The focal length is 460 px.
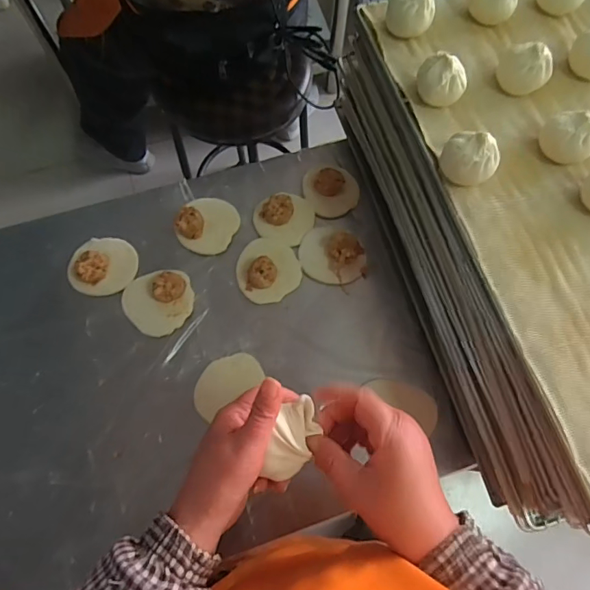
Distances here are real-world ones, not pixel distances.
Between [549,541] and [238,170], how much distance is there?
4.070ft

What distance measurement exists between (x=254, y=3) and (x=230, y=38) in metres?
0.068

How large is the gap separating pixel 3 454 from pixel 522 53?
73.6 cm

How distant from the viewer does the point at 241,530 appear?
521 mm

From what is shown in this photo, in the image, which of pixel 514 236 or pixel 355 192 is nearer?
pixel 514 236

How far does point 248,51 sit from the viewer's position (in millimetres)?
813

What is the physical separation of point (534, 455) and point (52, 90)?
1715 mm

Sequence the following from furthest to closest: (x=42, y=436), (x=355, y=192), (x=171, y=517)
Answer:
(x=355, y=192)
(x=42, y=436)
(x=171, y=517)

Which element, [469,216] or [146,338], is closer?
[469,216]

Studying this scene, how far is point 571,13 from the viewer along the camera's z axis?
54.7 centimetres

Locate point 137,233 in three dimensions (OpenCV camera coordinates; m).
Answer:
(-0.221, -0.087, 0.650)

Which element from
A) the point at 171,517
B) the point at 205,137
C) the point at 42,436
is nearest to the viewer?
the point at 171,517

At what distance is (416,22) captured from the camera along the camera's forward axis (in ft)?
1.657

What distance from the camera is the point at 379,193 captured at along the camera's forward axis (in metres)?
0.631

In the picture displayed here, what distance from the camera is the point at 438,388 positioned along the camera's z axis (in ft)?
1.875

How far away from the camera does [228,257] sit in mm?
634

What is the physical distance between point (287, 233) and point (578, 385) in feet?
1.304

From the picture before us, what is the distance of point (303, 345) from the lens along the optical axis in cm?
59.7

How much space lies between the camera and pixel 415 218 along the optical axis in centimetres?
54.8

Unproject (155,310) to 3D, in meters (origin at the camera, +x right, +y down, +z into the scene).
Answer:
(-0.180, 0.019, 0.597)

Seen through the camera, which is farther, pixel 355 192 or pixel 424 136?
pixel 355 192

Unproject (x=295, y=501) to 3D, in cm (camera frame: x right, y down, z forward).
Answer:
(0.0, 23.6, 52.9)

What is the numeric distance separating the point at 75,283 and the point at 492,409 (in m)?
0.529
